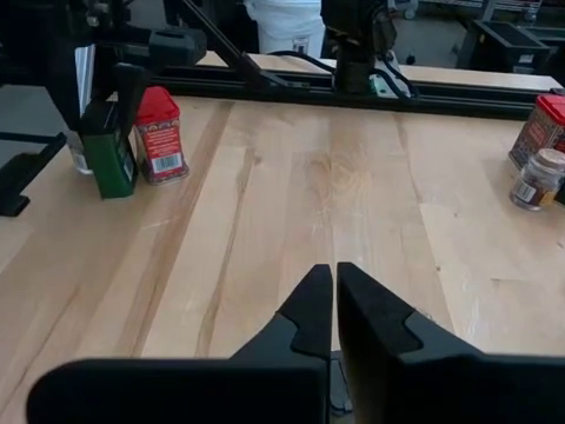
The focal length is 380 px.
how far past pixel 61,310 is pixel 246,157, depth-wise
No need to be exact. Approximately 7 inches.
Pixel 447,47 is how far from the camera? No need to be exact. Approximately 131 inches.
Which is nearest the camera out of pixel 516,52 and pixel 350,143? Pixel 350,143 is the nearer one.
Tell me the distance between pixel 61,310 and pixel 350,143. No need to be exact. 14 inches or so.
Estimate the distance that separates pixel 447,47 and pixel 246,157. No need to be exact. ~139 inches
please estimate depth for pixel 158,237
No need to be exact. Its depth is about 14 inches.
